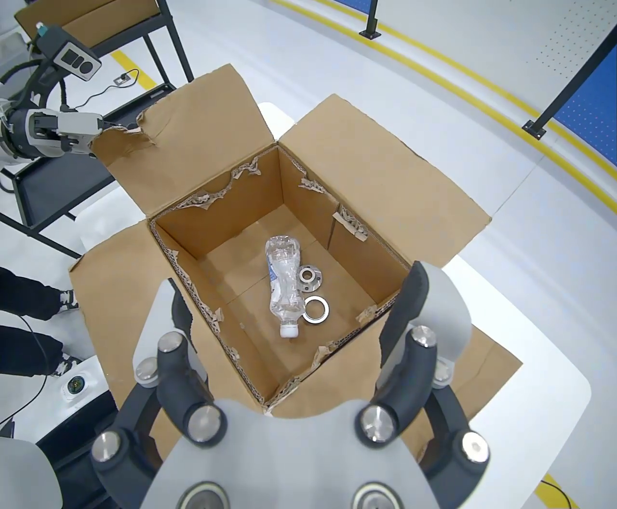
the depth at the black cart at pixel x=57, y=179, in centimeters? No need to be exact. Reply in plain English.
The camera sees the black cart at pixel x=57, y=179 at a depth of 73 cm.
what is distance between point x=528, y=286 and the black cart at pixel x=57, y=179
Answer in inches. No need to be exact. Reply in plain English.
Going straight from point x=528, y=286 to the black cart at pixel x=57, y=179 covers 77 in.
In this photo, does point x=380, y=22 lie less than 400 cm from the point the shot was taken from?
yes
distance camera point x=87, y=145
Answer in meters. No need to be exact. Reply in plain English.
The distance from the camera to point x=87, y=145 is 0.28 m.
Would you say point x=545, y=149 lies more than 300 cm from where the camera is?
no
